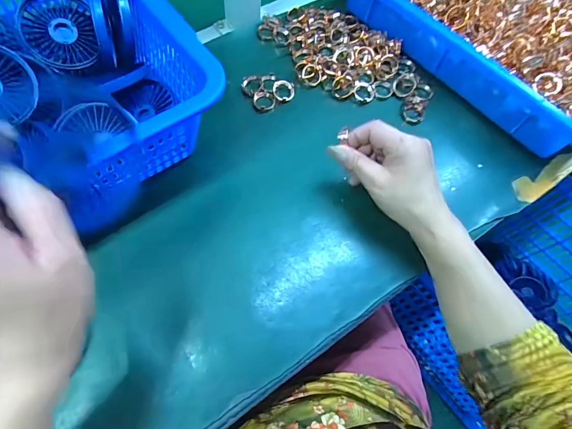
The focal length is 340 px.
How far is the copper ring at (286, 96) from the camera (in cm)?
44.2
